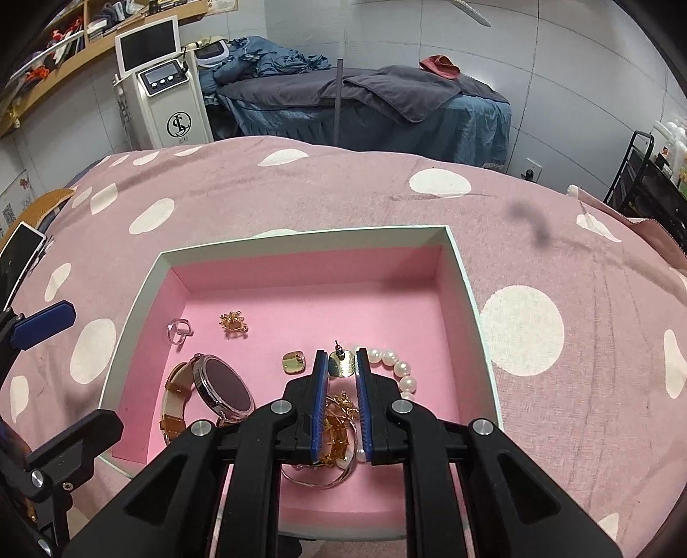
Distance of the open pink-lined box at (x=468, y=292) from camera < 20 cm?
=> yes
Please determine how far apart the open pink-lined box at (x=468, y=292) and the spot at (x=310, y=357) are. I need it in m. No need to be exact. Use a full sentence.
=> The segment joining the open pink-lined box at (x=468, y=292) and the spot at (x=310, y=357) has a length of 0.10 m.
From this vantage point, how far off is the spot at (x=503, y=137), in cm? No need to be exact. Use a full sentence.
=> The range from the camera to the spot at (x=503, y=137) is 67 cm.
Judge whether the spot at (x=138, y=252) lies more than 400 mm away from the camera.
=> no
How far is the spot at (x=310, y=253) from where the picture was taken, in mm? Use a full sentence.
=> The range from the camera to the spot at (x=310, y=253) is 161 mm.
